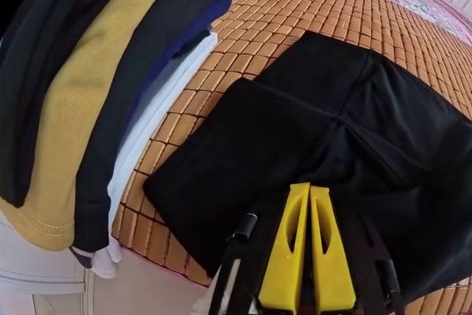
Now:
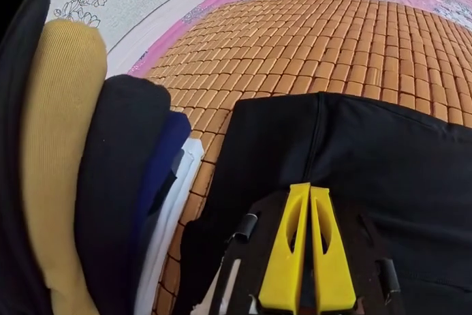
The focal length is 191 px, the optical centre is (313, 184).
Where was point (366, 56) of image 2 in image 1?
[337, 14]
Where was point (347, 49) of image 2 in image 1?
[324, 9]
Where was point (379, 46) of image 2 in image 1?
[348, 10]
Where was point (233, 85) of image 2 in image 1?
[237, 17]
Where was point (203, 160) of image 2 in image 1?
[212, 52]
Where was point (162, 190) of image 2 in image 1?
[198, 37]
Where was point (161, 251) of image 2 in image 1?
[164, 104]
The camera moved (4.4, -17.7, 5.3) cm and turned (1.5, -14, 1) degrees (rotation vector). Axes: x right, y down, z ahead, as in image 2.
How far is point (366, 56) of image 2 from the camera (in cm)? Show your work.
Same point in image 1: (337, 14)
Lens distortion: too large to triangulate
Depth by eye ≈ 28.0 cm
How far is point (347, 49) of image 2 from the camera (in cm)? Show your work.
Same point in image 1: (324, 9)
Lens distortion: too large to triangulate
Depth by eye ≈ 29.2 cm
